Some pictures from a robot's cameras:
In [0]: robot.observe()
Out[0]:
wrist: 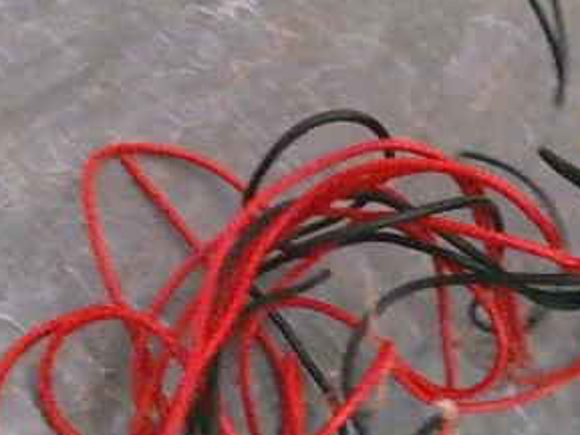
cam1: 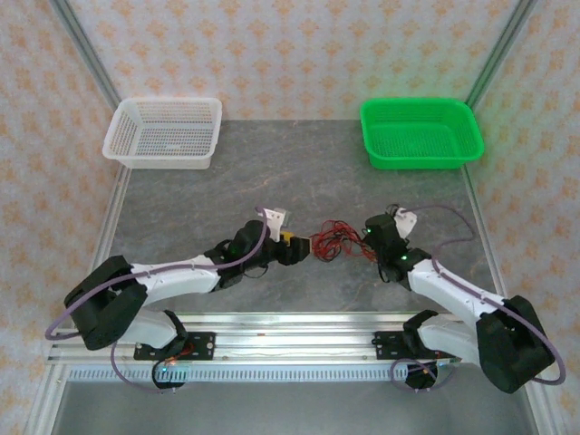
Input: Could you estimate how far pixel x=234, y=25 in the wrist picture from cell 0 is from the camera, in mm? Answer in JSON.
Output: {"answer_mm": 326}
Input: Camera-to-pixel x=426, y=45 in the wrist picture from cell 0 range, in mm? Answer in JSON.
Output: {"answer_mm": 401}
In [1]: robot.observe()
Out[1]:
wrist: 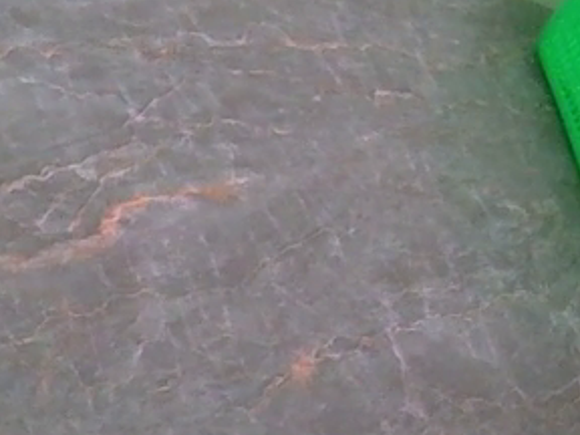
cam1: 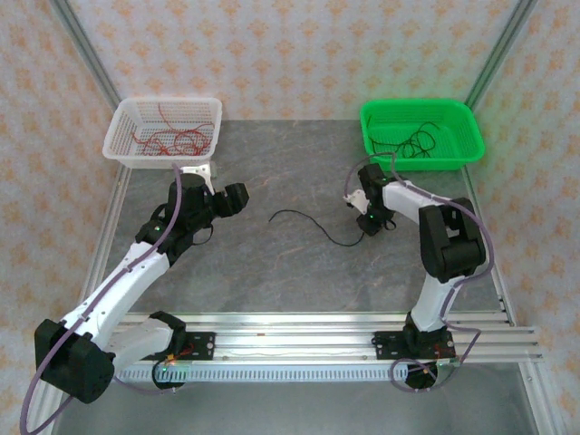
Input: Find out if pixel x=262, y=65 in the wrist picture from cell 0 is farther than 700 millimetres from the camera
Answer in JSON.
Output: {"answer": false}
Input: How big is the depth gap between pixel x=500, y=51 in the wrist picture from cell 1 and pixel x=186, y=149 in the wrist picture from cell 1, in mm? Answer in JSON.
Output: {"answer_mm": 205}
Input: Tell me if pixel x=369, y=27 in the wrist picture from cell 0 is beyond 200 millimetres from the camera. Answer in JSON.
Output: {"answer": true}
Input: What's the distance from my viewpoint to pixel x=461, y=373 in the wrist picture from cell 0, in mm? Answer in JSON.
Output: {"answer_mm": 294}
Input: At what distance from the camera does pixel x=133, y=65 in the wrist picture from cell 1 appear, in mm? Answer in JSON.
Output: {"answer_mm": 421}
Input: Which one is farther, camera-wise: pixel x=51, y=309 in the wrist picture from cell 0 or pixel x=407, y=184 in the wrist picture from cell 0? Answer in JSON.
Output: {"answer": "pixel x=407, y=184 in the wrist picture from cell 0"}
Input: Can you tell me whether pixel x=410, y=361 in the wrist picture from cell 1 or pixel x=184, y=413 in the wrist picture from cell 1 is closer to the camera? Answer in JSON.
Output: {"answer": "pixel x=184, y=413 in the wrist picture from cell 1"}
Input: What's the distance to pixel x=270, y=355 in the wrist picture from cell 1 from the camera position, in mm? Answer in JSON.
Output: {"answer_mm": 372}
